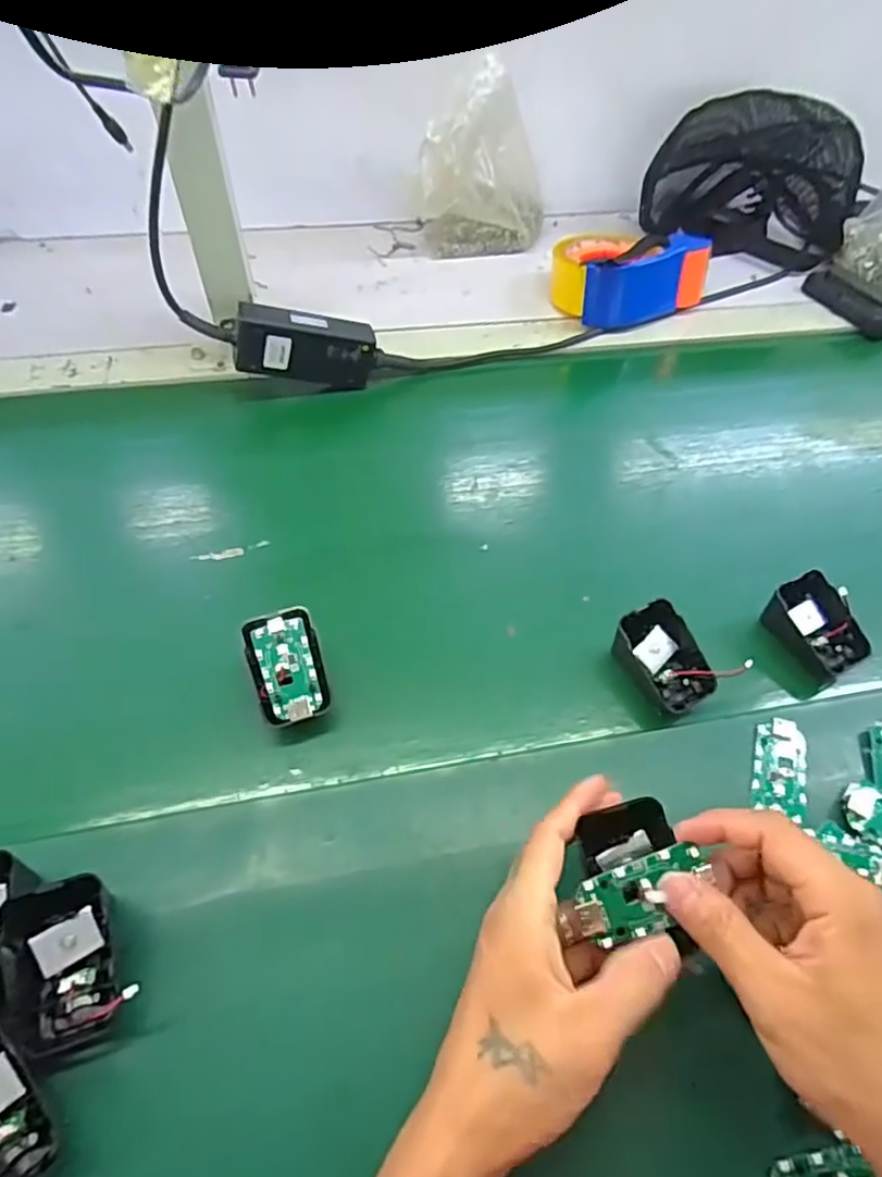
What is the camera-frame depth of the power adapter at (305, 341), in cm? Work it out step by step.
Edges: (233, 335), (376, 361)
Actual size across the view ≈ 12.6 cm
Size in pixels = sqrt((376 - 233)^2 + (361 - 335)^2) = 145 px
Focal length ≈ 680 px
Distance from the camera = focal length * actual size / size in pixels = 680 * 12.6 / 145 = 59.1 cm
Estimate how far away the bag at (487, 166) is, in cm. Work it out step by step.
Edges: (472, 52), (498, 255)
Actual size across the view ≈ 22.1 cm
Size in pixels = sqrt((498 - 472)^2 + (255 - 52)^2) = 205 px
Distance from the camera = focal length * actual size / size in pixels = 680 * 22.1 / 205 = 73.3 cm
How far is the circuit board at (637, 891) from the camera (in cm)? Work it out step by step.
Edges: (560, 922), (709, 866)
Actual size across the view ≈ 7.2 cm
Size in pixels = sqrt((709 - 560)^2 + (922 - 866)^2) = 159 px
Distance from the camera = focal length * actual size / size in pixels = 680 * 7.2 / 159 = 30.8 cm
